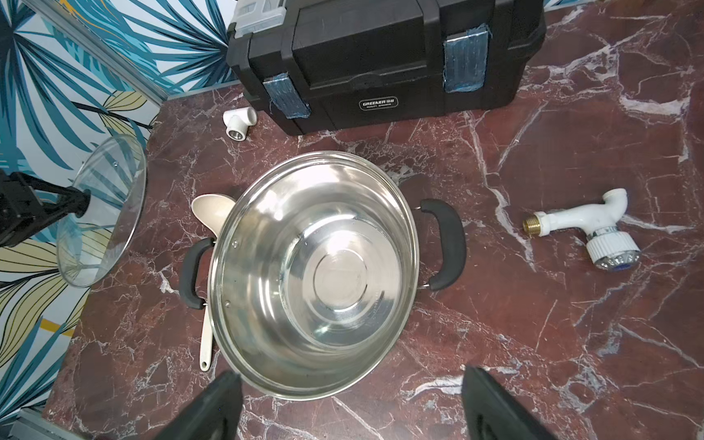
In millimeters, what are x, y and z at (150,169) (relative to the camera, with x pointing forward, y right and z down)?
(663, -488, -114)

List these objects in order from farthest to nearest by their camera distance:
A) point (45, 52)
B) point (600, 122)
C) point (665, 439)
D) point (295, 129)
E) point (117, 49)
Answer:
point (117, 49) > point (45, 52) > point (295, 129) > point (600, 122) > point (665, 439)

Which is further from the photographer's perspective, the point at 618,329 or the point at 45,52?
the point at 45,52

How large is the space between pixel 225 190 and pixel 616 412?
24.87 inches

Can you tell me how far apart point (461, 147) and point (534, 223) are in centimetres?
14.7

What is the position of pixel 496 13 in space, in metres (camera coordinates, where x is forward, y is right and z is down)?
(0.287, 0.148, -0.198)

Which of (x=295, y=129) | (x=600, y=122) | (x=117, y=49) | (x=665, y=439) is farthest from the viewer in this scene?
(x=117, y=49)

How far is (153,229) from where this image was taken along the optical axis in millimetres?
587

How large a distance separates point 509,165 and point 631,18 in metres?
0.265

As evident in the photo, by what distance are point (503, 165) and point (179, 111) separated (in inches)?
29.57

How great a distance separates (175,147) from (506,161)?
70.2cm

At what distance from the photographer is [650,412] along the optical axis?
26.2 cm

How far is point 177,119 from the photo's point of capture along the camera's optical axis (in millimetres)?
697

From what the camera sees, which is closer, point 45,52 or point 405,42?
point 405,42

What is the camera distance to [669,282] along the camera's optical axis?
0.289 m

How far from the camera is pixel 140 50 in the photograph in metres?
0.658

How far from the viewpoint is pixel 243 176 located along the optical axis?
55.2 cm

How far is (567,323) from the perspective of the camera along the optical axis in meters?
0.305

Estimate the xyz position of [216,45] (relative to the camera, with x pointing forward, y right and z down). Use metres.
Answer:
(0.619, -0.305, -0.365)

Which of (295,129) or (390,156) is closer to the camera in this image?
(390,156)

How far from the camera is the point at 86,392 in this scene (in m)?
0.496

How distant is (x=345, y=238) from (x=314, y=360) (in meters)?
0.164

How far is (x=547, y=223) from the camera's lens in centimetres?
32.3
